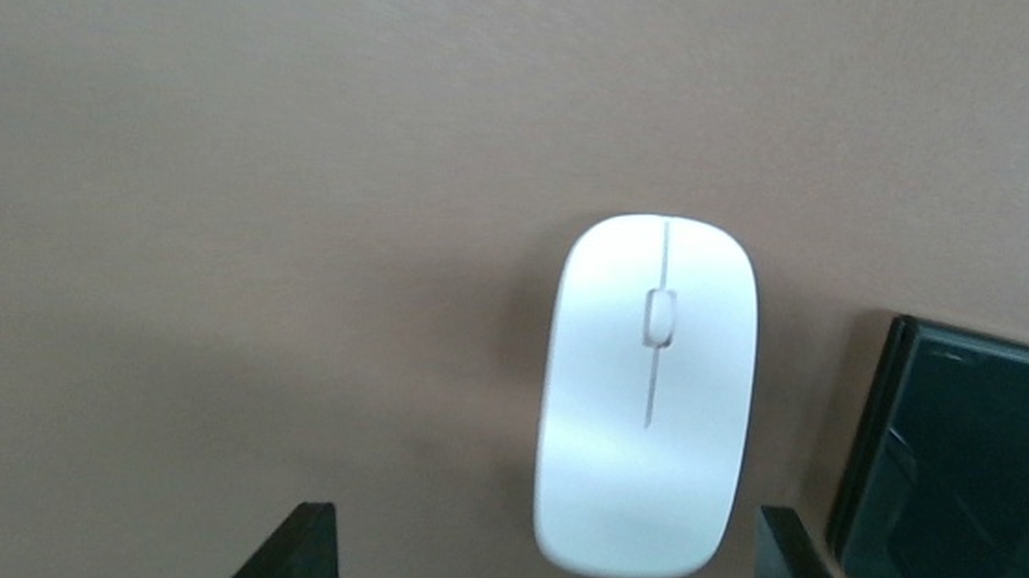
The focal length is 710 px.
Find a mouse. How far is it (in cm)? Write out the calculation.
Position in the image: (653, 327)
Opposite edges: (545, 386), (749, 410)
Apparent size = √((749 - 545)² + (410 - 386)²) = 205 px
Physical size ≈ 6.0 cm
Distance from the camera = focal length · physical size / apparent size = 710 · 6.0 / 205 = 20.8 cm
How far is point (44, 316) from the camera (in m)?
0.216
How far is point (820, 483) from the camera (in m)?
0.233
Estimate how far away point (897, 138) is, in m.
0.214
